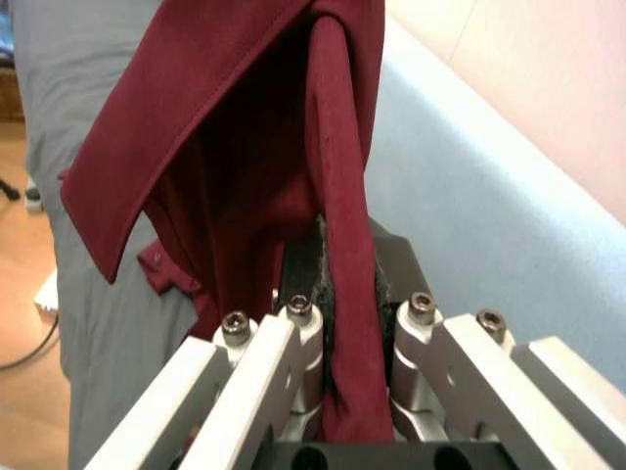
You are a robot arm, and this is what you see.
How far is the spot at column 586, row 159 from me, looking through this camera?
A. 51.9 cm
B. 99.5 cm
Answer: A
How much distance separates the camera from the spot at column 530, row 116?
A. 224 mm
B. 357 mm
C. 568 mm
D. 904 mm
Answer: C
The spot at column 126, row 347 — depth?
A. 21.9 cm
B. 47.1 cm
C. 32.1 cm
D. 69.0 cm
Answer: B
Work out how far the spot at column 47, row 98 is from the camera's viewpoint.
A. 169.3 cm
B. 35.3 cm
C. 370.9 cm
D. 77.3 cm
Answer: D
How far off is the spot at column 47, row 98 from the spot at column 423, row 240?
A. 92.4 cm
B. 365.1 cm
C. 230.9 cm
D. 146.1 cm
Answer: A
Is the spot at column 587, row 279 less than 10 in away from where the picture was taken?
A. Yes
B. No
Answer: B
